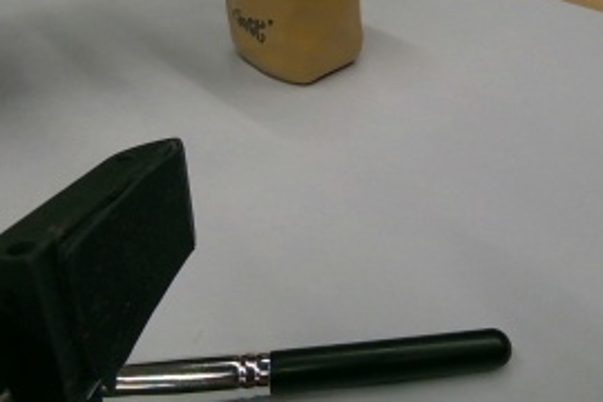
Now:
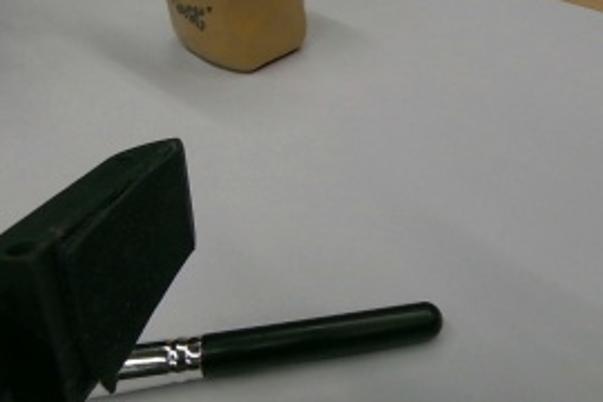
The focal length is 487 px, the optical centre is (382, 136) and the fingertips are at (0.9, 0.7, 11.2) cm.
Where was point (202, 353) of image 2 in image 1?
[271, 371]
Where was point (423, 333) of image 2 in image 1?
[491, 362]
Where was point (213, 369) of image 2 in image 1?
[281, 387]
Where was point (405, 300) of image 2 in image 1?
[468, 325]
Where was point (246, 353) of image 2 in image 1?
[315, 373]
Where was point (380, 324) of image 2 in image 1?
[450, 350]
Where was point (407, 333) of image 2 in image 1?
[476, 361]
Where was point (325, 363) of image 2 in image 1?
[392, 387]
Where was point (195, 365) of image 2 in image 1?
[264, 382]
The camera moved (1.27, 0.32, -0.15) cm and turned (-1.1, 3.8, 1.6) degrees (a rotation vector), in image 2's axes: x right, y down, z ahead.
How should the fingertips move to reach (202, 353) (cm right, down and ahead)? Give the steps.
In image 1: (271, 371)
Lens distortion: small
Corrected for the turn = (271, 371) rotated by (1.1, -3.8, -1.6) degrees = (244, 367)
Shift in x = 244 - 202 = 42 px
Pixels from centre = 244 - 382 = -138 px
Depth = (focal length * move right - pixels from centre * move ahead) / shift = (487 * 1.27 - (-138) * (-0.15)) / 42 = (618.49 - 20.7) / 42 = 597.79 / 42 = 14.2 cm
Right of the camera = (x - centre x) * depth / focal length = (202 - 382) * 14.2 / 487 = -5.2 cm
Down from the camera = (y - centre y) * depth / focal length = (353 - 136) * 14.2 / 487 = 6.3 cm
From the fingertips = (right, down, depth) - fingertips = (-5.2, 6.3, 14.2) - (0.9, 0.7, 11.2) = (-6.1, 5.6, 3.0) cm
Is that point where the fingertips would close? no
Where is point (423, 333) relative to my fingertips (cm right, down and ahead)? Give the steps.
In image 1: (491, 362)
Lens distortion: small
Corrected for the turn = (491, 362) rotated by (1.1, -3.8, -1.6) degrees = (463, 345)
Shift in x = 463 - 423 = 40 px
Pixels from centre = 463 - 382 = 81 px
Depth = (focal length * move right - pixels from centre * move ahead) / shift = (487 * 1.27 - 81 * (-0.15)) / 40 = (618.49 - (-12.15)) / 40 = 630.64 / 40 = 15.8 cm
Right of the camera = (x - centre x) * depth / focal length = (423 - 382) * 15.8 / 487 = 1.3 cm
Down from the camera = (y - centre y) * depth / focal length = (333 - 136) * 15.8 / 487 = 6.4 cm
From the fingertips = (right, down, depth) - fingertips = (1.3, 6.4, 15.8) - (0.9, 0.7, 11.2) = (0.4, 5.7, 4.6) cm
Is that point where the fingertips would close? no
